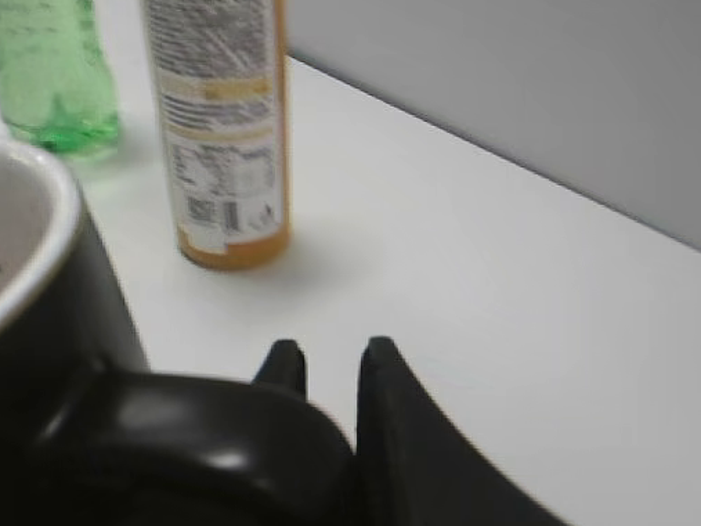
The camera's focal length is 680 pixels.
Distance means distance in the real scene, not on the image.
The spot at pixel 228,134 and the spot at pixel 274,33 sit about 4.1 centimetres from each other.
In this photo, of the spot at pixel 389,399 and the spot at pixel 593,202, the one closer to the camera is the spot at pixel 389,399.
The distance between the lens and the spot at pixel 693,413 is 22.8 centimetres.
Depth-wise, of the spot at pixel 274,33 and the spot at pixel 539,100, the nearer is the spot at pixel 274,33.
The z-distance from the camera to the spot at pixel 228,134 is 25.5 centimetres.
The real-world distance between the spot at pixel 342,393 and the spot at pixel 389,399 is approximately 13.6 centimetres.
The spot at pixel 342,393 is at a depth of 23.0 centimetres.
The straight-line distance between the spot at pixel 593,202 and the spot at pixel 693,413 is 12.6 centimetres.
